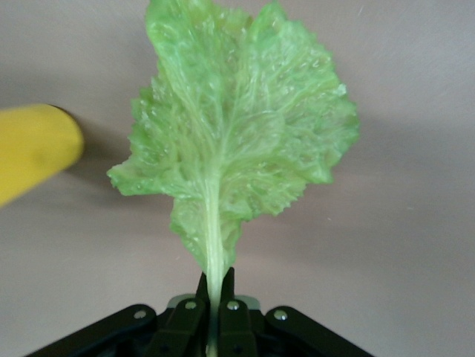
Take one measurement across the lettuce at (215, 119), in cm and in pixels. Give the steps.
Physical size ≈ 10.7 cm
Opposite edges: (152, 193), (300, 22)
Size in pixels = √((300 - 152)² + (193 - 22)²) = 226 px
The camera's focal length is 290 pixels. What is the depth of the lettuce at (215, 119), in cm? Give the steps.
Depth = focal length · physical size / size in pixels = 290 · 10.7 / 226 = 13.7 cm
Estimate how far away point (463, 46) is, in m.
0.180
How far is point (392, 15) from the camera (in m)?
0.176
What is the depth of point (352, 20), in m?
0.177
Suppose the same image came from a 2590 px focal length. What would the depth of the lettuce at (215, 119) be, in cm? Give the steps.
Depth = focal length · physical size / size in pixels = 2590 · 10.7 / 226 = 122.6 cm
